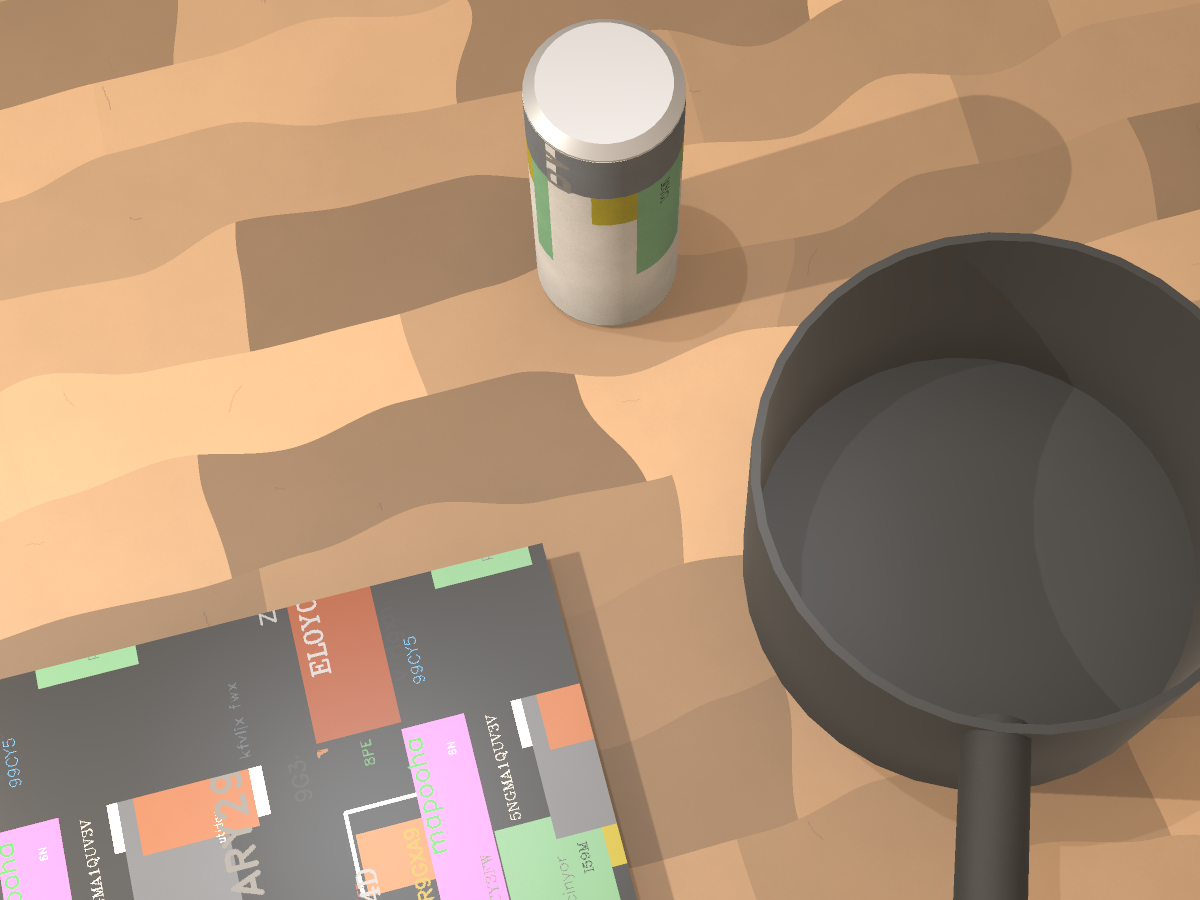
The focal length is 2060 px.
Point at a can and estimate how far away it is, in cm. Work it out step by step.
Location: (605, 168)
Endpoints: (529, 172), (681, 172)
Span in the image = 681 − 529 = 152 px
True span ≈ 5.1 cm
Distance = focal length × true span ÷ span in the image = 2060 × 5.1 ÷ 152 = 69.1 cm
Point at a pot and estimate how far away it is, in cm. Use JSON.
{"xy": [982, 521], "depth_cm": 74.2}
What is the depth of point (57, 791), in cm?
70.0
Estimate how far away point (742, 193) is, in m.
0.796
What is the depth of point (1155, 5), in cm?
82.4
